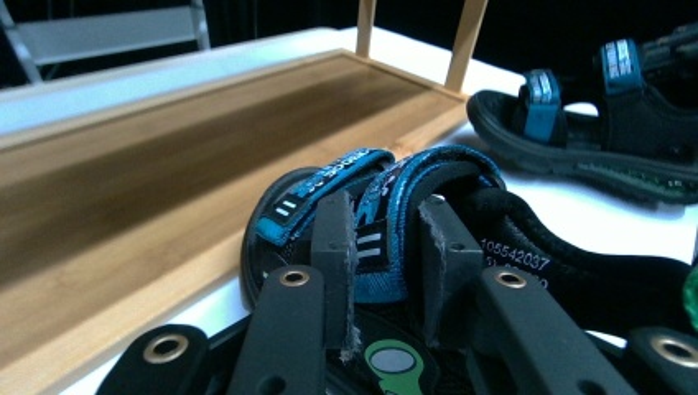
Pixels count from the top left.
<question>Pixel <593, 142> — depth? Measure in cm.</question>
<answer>26.7cm.</answer>
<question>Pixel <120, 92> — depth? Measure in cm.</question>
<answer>36.9cm.</answer>
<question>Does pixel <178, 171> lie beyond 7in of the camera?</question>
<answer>Yes.</answer>
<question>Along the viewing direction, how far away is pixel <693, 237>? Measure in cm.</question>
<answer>25.7cm.</answer>
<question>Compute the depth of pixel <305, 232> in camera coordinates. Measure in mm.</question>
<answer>150mm.</answer>
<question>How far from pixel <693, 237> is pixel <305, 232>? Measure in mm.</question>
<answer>289mm.</answer>
